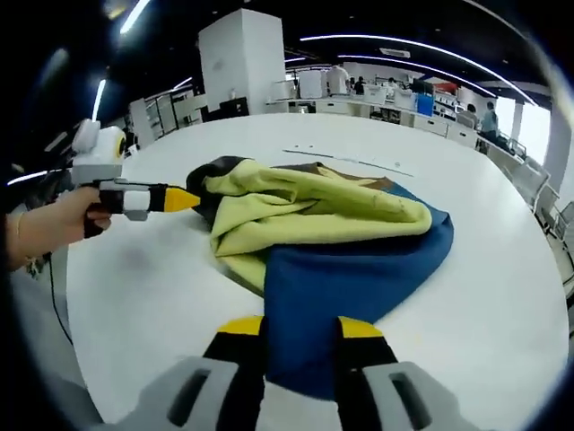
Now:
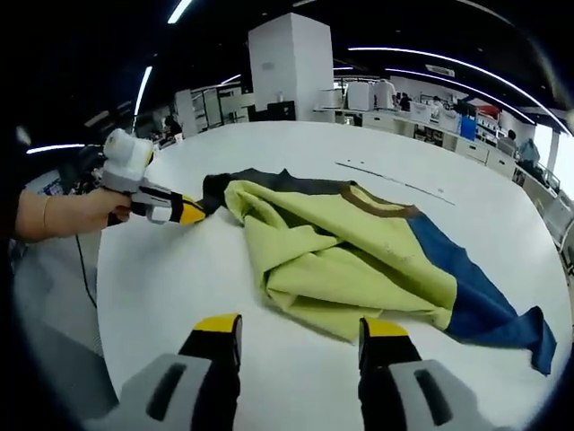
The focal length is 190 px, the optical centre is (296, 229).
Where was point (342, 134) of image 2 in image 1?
[297, 122]
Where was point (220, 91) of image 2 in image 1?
[173, 96]
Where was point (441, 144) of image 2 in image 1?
[399, 122]
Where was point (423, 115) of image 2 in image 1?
[378, 96]
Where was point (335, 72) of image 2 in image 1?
[287, 64]
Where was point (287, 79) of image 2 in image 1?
[239, 76]
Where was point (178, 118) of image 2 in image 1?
[134, 129]
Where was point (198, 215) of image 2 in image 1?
moved
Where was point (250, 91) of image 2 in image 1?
[202, 92]
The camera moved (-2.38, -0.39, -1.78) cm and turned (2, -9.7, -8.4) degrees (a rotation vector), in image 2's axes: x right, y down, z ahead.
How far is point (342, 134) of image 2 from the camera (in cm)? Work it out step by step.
Same point in image 1: (297, 122)
Lens distortion: too large to triangulate
Estimated depth ≈ 69.8 cm
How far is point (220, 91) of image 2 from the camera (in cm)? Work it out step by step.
Same point in image 1: (173, 96)
Lens distortion: too large to triangulate
Estimated depth ≈ 475.3 cm
